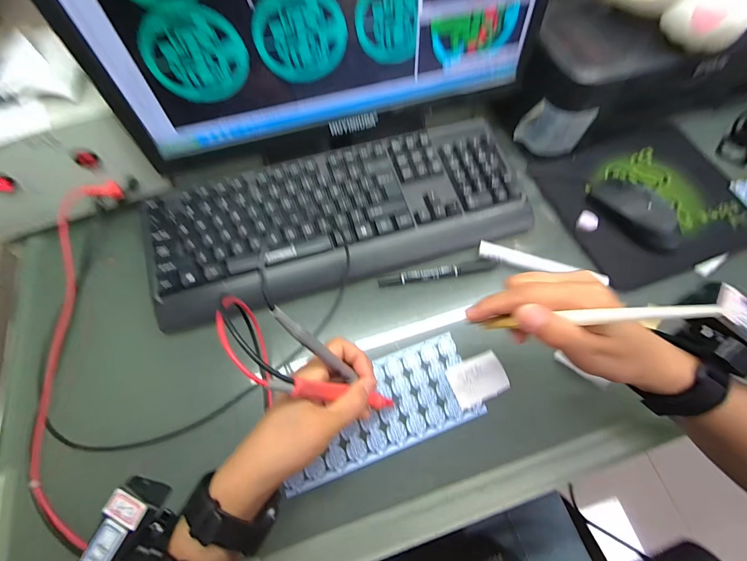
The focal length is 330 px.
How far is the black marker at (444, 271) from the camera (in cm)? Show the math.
Opposite edges: (377, 283), (497, 263)
Actual size across the view ≈ 13.9 cm
Size in the image = sqrt((497 - 377)^2 + (283 - 263)^2) = 122 px
Distance = focal length * actual size / size in the image = 330 * 13.9 / 122 = 37.6 cm
